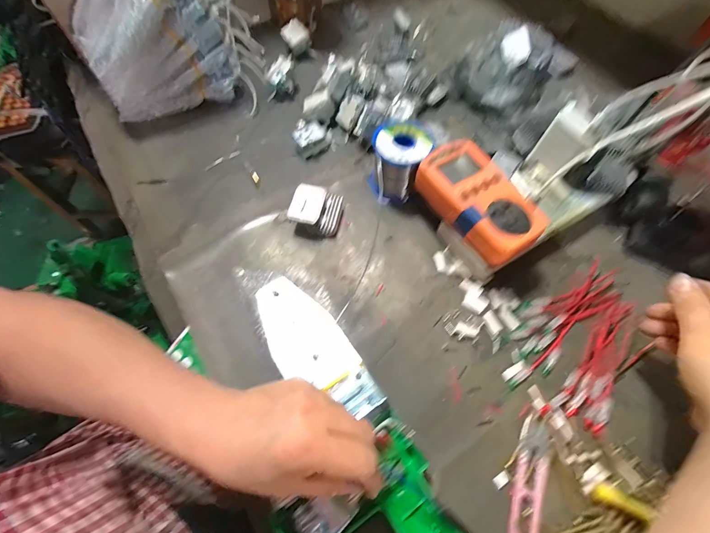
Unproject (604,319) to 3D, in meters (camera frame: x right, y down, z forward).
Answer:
(0.249, 0.053, 0.339)

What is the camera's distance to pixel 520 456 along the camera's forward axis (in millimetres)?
283

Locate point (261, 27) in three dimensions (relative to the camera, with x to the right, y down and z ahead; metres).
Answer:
(-0.152, -0.388, 0.546)

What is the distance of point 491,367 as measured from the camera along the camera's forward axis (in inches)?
12.53

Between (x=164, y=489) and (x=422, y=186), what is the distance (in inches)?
14.48

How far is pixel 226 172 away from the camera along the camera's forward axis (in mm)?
407

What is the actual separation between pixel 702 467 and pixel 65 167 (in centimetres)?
132.8

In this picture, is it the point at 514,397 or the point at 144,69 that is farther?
the point at 144,69

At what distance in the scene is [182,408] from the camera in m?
0.232

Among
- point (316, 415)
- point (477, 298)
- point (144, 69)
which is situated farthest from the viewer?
point (144, 69)

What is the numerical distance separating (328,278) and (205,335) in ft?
0.439

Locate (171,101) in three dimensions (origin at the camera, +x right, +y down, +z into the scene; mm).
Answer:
(-239, -215, 439)

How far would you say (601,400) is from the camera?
0.983 ft

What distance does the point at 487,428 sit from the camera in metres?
0.297

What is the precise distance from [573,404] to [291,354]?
252 millimetres

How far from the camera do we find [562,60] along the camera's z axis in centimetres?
49.0

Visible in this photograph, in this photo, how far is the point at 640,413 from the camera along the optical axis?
304mm

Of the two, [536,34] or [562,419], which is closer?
[562,419]

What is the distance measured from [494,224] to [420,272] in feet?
0.296

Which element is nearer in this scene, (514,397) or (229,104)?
(514,397)

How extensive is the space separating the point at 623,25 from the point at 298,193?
1.905 ft

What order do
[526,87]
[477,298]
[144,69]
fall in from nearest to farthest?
[477,298]
[144,69]
[526,87]

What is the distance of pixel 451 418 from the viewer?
30.0 cm
